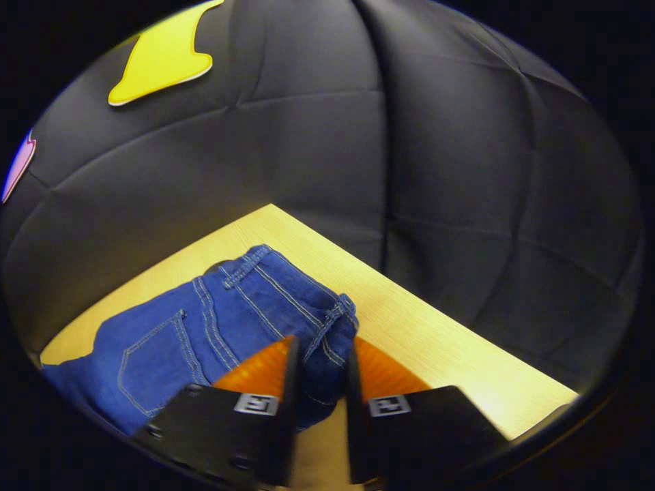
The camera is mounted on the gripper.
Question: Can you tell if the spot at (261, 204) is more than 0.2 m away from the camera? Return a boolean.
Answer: true

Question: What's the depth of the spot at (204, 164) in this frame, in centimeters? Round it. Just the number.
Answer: 30

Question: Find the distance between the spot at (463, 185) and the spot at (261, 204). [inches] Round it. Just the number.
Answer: 15

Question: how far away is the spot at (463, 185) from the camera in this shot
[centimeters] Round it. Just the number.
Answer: 32

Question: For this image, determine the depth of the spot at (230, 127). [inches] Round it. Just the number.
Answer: 11

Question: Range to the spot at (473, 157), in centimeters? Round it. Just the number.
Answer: 29

